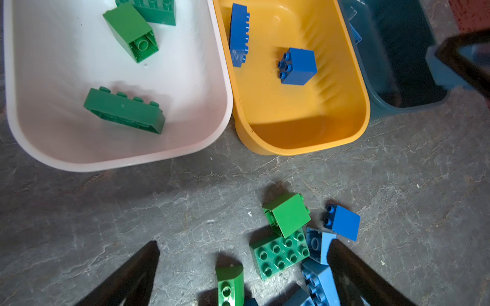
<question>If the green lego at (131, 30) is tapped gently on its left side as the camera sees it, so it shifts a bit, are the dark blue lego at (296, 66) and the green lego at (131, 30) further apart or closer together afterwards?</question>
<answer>Closer together</answer>
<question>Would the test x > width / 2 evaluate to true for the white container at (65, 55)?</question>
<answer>No</answer>
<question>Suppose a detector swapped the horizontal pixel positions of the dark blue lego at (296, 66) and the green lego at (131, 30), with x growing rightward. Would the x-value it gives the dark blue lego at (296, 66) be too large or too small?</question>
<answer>Too small</answer>
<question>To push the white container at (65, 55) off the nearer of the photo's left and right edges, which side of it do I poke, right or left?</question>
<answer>Right</answer>
